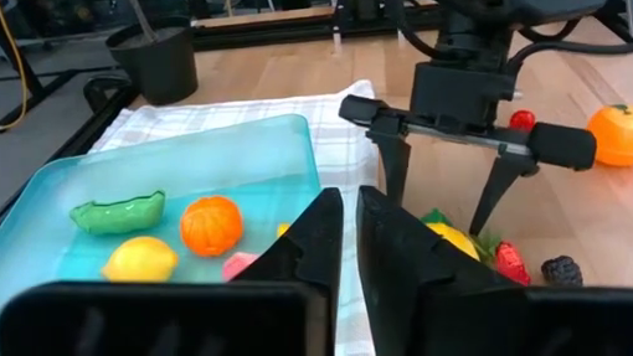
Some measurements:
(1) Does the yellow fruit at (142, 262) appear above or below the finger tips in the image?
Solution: The yellow fruit at (142, 262) appears below the finger tips in the image.
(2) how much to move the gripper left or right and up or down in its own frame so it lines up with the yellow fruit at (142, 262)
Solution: You'd move 0.14 m left and 0.14 m down.
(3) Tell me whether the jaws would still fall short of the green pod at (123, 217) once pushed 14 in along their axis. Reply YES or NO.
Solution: NO
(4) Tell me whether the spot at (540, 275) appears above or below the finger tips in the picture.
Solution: The spot at (540, 275) appears below the finger tips in the picture.
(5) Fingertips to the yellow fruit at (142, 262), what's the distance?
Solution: The yellow fruit at (142, 262) is 0.25 m away.
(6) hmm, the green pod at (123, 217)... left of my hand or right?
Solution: For the green pod at (123, 217), it's left.
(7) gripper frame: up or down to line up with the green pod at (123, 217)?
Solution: Go down.
